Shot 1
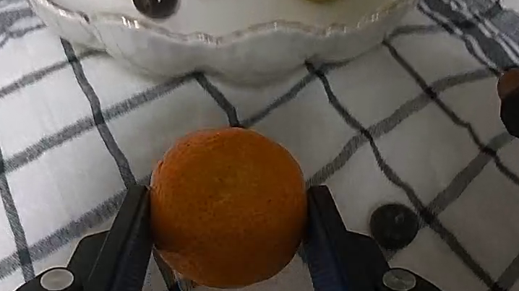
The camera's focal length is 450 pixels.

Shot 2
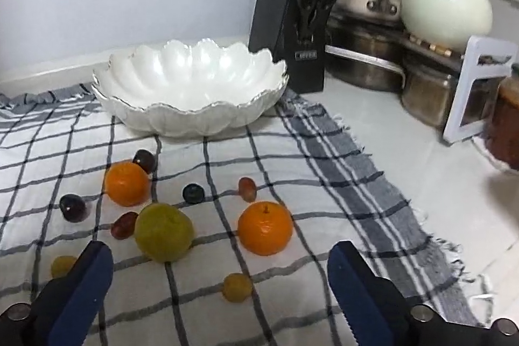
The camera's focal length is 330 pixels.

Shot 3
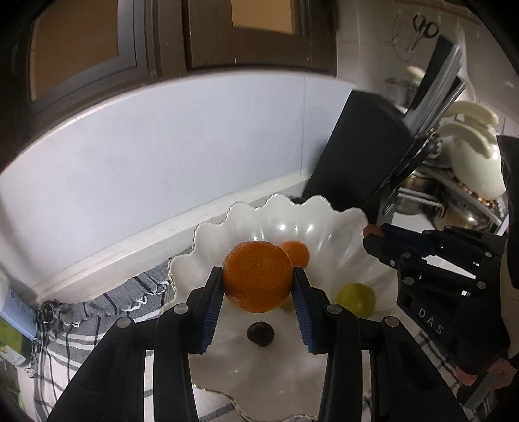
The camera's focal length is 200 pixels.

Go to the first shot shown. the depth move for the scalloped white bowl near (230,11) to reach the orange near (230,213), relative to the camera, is closer
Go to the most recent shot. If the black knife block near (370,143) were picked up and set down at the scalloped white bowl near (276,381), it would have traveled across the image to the left.
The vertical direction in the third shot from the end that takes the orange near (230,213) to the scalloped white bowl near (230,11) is up.
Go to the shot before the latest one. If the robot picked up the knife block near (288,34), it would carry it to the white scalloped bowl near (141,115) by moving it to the left in the frame.
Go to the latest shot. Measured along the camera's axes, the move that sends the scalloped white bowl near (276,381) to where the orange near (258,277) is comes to 1.9cm left, 13.3cm up and 5.1cm back.
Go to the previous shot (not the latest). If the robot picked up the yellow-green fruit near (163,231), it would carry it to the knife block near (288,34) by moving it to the right in the frame.
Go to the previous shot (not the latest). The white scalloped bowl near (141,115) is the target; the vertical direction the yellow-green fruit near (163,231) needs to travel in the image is up.
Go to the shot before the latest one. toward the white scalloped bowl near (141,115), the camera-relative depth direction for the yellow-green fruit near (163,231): farther
